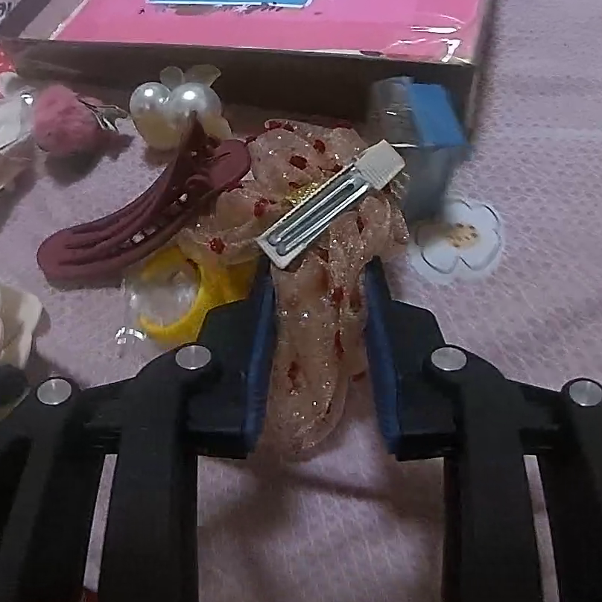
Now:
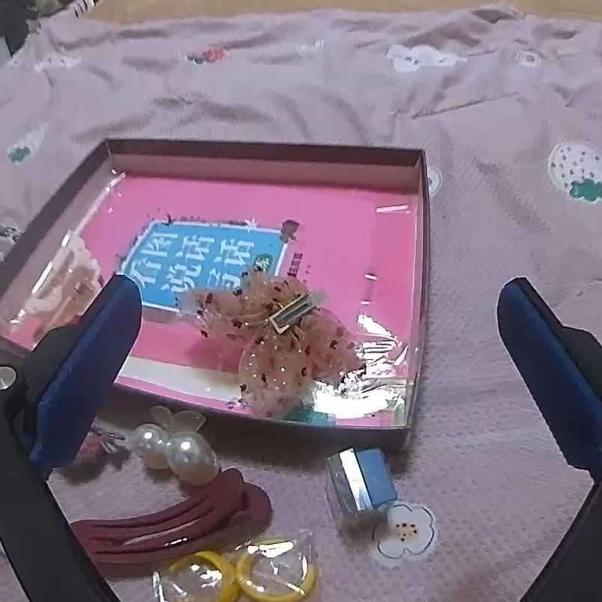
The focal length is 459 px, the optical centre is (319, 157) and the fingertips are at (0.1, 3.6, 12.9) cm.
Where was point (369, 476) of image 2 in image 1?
[426, 112]
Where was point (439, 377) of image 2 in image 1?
[511, 66]
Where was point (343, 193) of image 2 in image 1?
out of view
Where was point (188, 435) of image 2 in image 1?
[195, 86]
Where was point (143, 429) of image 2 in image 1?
[144, 88]
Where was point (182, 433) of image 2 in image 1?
[188, 84]
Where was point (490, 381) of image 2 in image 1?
[571, 77]
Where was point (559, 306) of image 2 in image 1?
out of view
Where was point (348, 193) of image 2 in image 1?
out of view
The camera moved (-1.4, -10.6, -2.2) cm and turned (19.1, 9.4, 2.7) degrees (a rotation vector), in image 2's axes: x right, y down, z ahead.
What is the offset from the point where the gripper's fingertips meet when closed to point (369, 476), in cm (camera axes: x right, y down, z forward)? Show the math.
In image 1: (426, 112)
Lens distortion: too large to triangulate
Depth ≈ 16.4 cm
Right of the camera ≈ 2.2 cm
Down from the camera ≈ 14.0 cm
Offset = (right, down, depth) - fingertips = (2.2, 14.0, 16.4) - (0.1, 3.6, 12.9) = (2.1, 10.4, 3.5) cm
Would the fingertips close on that exact spot? no
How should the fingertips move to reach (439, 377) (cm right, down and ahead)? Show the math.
In image 1: (511, 66)
Lens distortion: too large to triangulate
Depth ≈ 23.8 cm
Right of the camera ≈ 7.0 cm
Down from the camera ≈ 12.8 cm
Offset = (right, down, depth) - fingertips = (7.0, 12.8, 23.8) - (0.1, 3.6, 12.9) = (6.9, 9.2, 10.9) cm
Would the fingertips close on that exact spot? no
